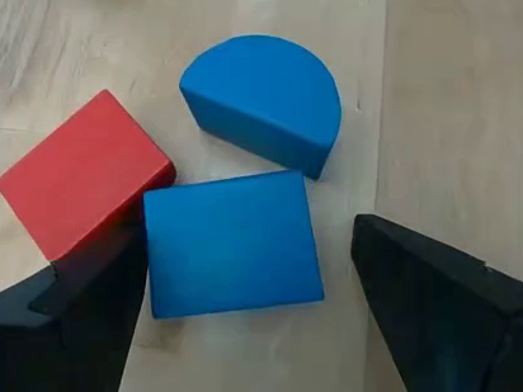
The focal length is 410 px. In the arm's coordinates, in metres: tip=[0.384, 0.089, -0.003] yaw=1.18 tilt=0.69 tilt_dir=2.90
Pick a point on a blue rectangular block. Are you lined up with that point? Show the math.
Blue rectangular block: pixel (231, 244)
Spot straight below the gripper: (250, 239)
Error right in the picture: about -0.003 m
Error up in the picture: about -0.005 m
Picture right, in the arm's axes = (cos(yaw), sin(yaw)) = (cos(1.18), sin(1.18)) = (0.381, 0.925)
Picture up, in the arm's axes = (-sin(yaw), cos(yaw)) = (-0.925, 0.381)
Move = error right * picture right + error up * picture up = -0.003 * (0.381, 0.925) + (-0.005) * (-0.925, 0.381) = (0.003, -0.005) m
Goal = tip + move = (0.384, 0.089) + (0.003, -0.005) = (0.387, 0.084) m
Length of the move = sqrt(0.003^2 + (-0.005)^2) = 0.006 m
Lined up (within 0.02 m)? 0.006 < 0.02, so yes
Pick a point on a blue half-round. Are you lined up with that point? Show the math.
Blue half-round: pixel (267, 102)
Spot straight below the gripper: (250, 239)
Error right in the picture: about 0.006 m
Error up in the picture: about 0.025 m
Picture right, in the arm's axes = (cos(yaw), sin(yaw)) = (cos(1.18), sin(1.18)) = (0.381, 0.925)
Picture up, in the arm's axes = (-sin(yaw), cos(yaw)) = (-0.925, 0.381)
Move = error right * picture right + error up * picture up = 0.006 * (0.381, 0.925) + 0.025 * (-0.925, 0.381) = (-0.021, 0.015) m
Goal = tip + move = (0.384, 0.089) + (-0.021, 0.015) = (0.363, 0.104) m
Length of the move = sqrt((-0.021)^2 + 0.015^2) = 0.026 m
Lined up (within 0.02 m)? 0.026 >= 0.02, so no
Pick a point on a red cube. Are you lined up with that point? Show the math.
Red cube: pixel (85, 174)
Spot straight below the gripper: (250, 239)
Error right in the picture: about -0.038 m
Error up in the picture: about 0.014 m
Picture right, in the arm's axes = (cos(yaw), sin(yaw)) = (cos(1.18), sin(1.18)) = (0.381, 0.925)
Picture up, in the arm's axes = (-sin(yaw), cos(yaw)) = (-0.925, 0.381)
Move = error right * picture right + error up * picture up = -0.038 * (0.381, 0.925) + 0.014 * (-0.925, 0.381) = (-0.027, -0.030) m
Goal = tip + move = (0.384, 0.089) + (-0.027, -0.030) = (0.357, 0.059) m
Length of the move = sqrt((-0.027)^2 + (-0.030)^2) = 0.040 m
Lined up (within 0.02 m)? 0.040 >= 0.02, so no
